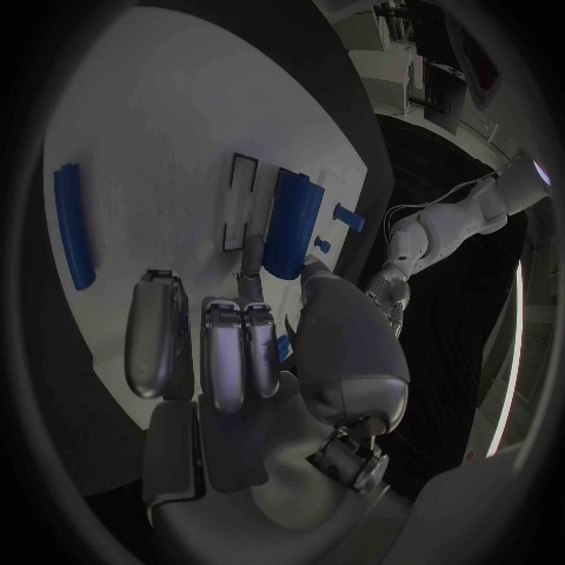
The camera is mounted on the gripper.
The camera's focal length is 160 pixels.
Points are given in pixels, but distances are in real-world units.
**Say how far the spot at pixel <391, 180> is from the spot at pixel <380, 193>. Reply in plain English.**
Around 5.5 inches, point to point.

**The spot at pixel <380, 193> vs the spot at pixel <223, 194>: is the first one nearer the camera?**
no

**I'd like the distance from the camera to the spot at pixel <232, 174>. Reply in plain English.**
About 3.4 inches.

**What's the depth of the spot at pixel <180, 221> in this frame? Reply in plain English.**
It's 3.5 inches away.

